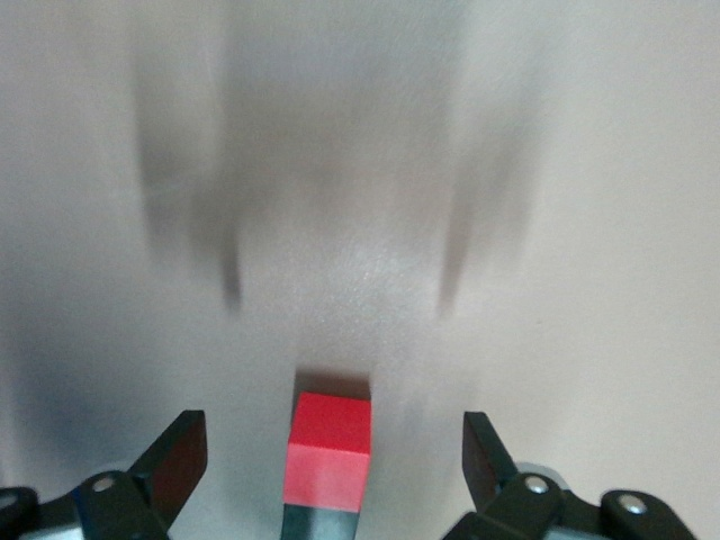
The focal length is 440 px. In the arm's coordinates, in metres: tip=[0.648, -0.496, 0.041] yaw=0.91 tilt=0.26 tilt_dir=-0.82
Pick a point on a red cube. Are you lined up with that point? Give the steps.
Red cube: pixel (330, 450)
Going straight down, the gripper lands at: (337, 430)
Gap right in the picture: about -0.003 m
Gap up in the picture: about -0.005 m
Picture right, in the arm's axes = (cos(yaw), sin(yaw)) = (cos(0.91), sin(0.91)) = (0.614, 0.790)
Picture up, in the arm's axes = (-sin(yaw), cos(yaw)) = (-0.790, 0.614)
Move = gap right * picture right + gap up * picture up = -0.003 * (0.614, 0.790) + (-0.005) * (-0.790, 0.614) = (0.002, -0.005) m
Goal = tip + move = (0.648, -0.496) + (0.002, -0.005) = (0.650, -0.501) m
Length of the move = sqrt(0.002^2 + (-0.005)^2) = 0.005 m
Lined up (within 0.02 m)? 0.005 < 0.02, so yes
